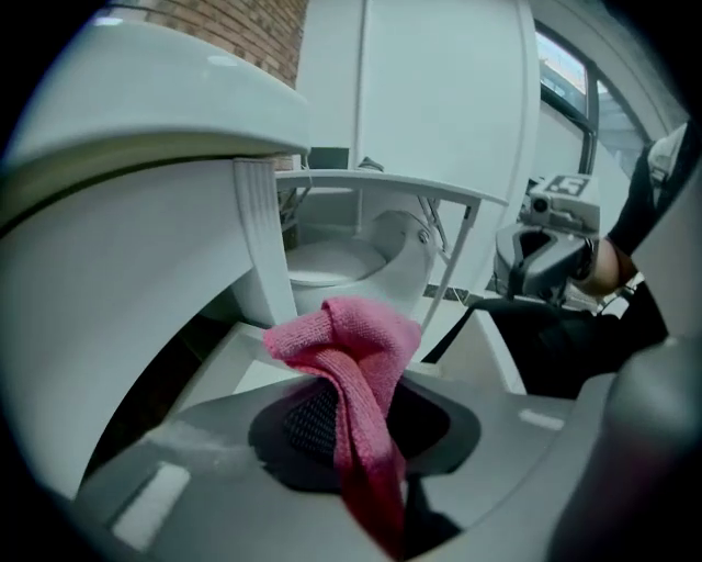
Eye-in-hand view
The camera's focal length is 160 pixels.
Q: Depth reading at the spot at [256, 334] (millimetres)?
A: 171mm
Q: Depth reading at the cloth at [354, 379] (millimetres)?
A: 84mm
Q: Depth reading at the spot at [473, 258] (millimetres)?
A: 1020mm
